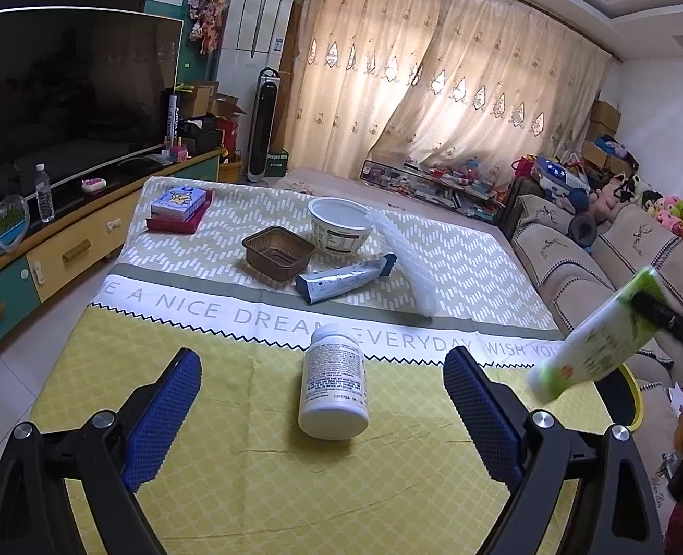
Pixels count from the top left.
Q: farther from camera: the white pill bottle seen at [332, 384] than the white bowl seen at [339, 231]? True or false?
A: false
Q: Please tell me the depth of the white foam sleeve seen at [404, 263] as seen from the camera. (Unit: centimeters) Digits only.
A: 34.1
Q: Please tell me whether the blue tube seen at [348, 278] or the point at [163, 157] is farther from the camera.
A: point at [163, 157]
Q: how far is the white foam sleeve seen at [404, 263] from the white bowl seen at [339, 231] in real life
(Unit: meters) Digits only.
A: 0.091
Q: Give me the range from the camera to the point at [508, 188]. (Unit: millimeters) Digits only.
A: 2628
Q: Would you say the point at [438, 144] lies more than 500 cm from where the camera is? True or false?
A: false
